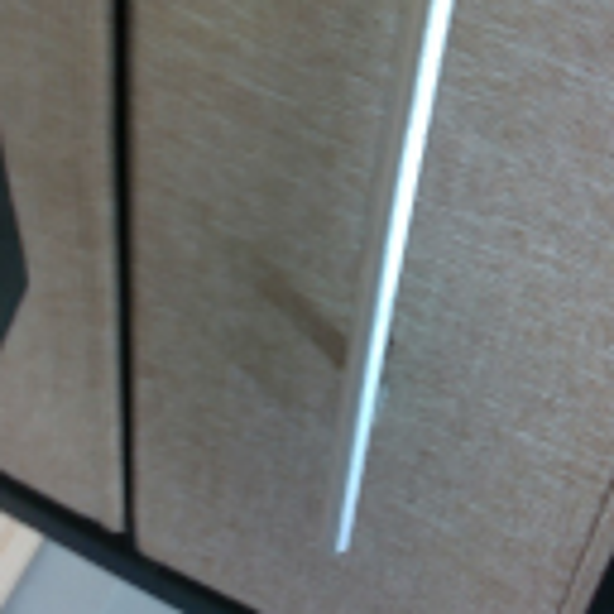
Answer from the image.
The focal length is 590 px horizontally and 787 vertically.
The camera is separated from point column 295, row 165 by 7.6 inches.
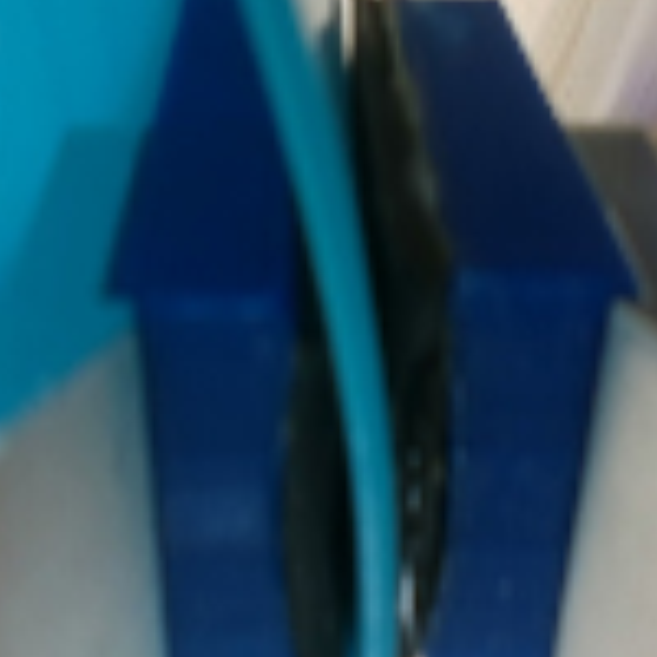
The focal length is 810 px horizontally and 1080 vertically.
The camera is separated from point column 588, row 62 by 25.5 inches.
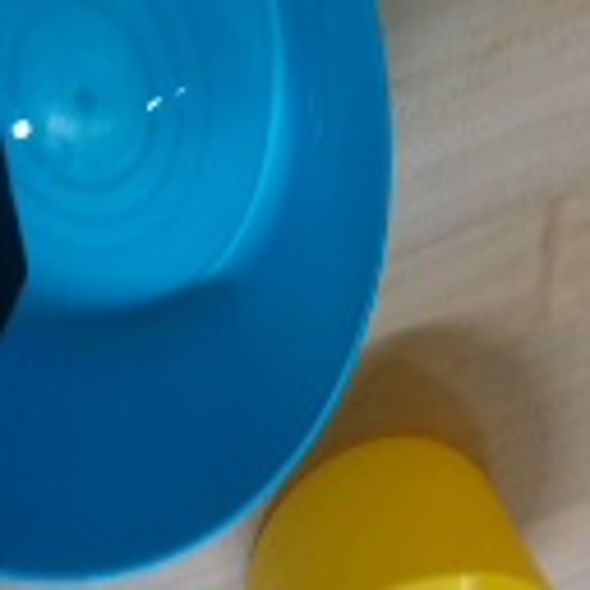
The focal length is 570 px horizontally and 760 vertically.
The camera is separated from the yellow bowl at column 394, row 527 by 6.3 inches.
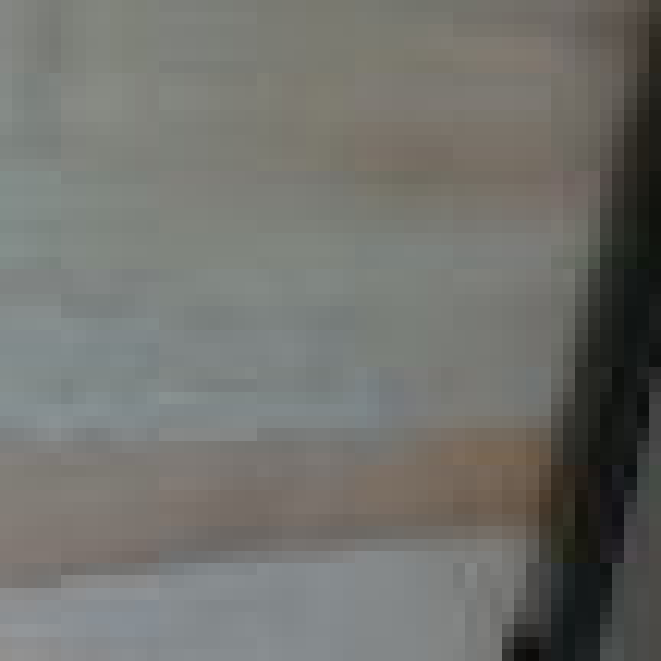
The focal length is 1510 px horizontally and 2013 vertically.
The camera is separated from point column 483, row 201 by 21.1 inches.
